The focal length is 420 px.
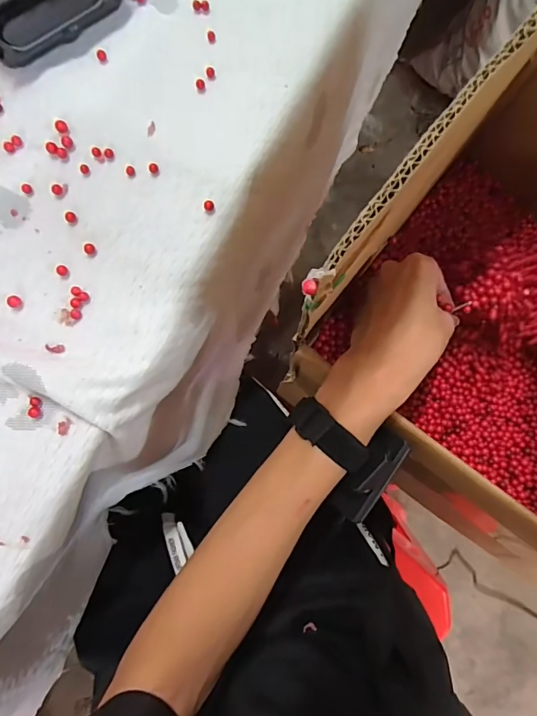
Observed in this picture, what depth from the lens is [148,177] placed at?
12.75 inches

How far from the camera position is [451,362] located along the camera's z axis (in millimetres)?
426

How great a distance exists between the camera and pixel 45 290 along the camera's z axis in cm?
31.5

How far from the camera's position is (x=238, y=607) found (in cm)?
26.4

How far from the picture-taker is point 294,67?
33.6 centimetres

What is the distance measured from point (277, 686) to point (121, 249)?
0.368m

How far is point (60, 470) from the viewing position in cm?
29.2

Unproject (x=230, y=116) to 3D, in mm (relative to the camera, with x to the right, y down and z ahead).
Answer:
(-28, -183, 329)

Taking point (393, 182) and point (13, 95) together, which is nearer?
point (393, 182)

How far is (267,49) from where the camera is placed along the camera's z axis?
0.341 metres

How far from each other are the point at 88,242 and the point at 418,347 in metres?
0.247

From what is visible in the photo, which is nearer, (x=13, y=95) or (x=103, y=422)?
(x=103, y=422)

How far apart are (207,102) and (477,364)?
1.149ft

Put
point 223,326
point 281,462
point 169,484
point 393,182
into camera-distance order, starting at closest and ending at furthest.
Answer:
point 393,182, point 281,462, point 223,326, point 169,484

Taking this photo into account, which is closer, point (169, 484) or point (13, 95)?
point (13, 95)

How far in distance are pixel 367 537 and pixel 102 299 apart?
13.75 inches

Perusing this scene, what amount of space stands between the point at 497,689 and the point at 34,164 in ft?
4.287

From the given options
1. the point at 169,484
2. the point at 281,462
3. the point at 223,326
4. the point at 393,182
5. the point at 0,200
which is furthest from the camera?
the point at 169,484

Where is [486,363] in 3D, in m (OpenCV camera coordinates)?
(0.232, 0.007, 0.439)

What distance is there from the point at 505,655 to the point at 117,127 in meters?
1.277

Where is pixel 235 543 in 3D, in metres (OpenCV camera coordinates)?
(-0.021, 0.121, 0.273)

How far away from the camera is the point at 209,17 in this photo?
34.9 cm

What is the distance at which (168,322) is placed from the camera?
30.6 centimetres
